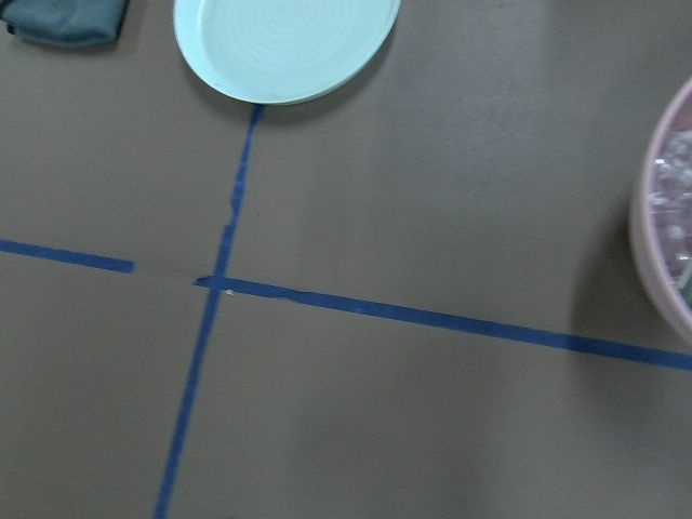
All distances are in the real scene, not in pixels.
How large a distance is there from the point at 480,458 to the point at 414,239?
15.5 cm

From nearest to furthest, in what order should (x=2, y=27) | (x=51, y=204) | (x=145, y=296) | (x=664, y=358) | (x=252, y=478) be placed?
(x=664, y=358) < (x=252, y=478) < (x=145, y=296) < (x=51, y=204) < (x=2, y=27)

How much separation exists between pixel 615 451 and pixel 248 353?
10.08 inches

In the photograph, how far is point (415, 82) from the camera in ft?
1.262

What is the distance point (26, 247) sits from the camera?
1.377ft

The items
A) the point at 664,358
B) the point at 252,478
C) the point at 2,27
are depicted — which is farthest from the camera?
the point at 2,27

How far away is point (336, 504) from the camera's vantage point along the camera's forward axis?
1.122 feet

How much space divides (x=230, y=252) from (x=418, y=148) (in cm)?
16.4

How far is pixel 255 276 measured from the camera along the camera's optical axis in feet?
1.246

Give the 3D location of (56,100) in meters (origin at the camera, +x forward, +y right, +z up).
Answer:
(0.441, -0.257, 0.140)

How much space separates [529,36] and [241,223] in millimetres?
260

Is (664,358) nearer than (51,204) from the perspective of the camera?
Yes

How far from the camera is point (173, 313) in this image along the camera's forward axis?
386mm

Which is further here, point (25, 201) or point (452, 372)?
point (25, 201)

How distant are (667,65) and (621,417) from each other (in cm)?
24.8

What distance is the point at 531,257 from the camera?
34.7 cm

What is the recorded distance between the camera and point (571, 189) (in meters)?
0.350

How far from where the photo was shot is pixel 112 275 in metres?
0.401

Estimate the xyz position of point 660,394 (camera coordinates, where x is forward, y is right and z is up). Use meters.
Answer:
(0.319, 0.200, -0.087)

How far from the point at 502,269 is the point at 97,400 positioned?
31.9cm

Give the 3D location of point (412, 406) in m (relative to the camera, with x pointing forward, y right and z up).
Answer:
(0.345, 0.045, -0.102)

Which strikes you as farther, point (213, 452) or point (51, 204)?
point (51, 204)

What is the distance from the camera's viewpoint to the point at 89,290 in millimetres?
402
